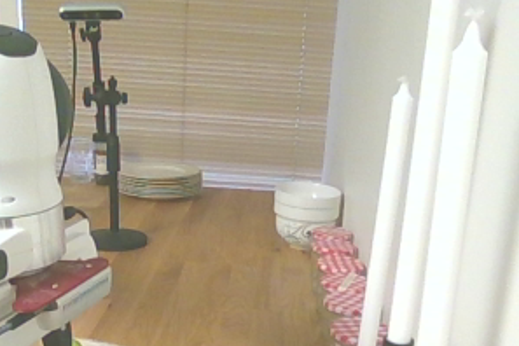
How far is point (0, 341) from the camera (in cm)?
53.6
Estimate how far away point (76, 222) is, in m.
0.617
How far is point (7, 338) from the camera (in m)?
0.543
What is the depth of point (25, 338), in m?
0.562
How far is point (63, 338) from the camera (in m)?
0.622
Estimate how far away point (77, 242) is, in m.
0.602
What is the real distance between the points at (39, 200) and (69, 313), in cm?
13.6
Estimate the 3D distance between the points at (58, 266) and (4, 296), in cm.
6.3
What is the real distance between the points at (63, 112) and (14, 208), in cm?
14.4
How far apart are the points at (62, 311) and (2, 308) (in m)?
0.073
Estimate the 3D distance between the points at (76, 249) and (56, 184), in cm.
8.5
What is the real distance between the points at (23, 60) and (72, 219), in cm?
16.9
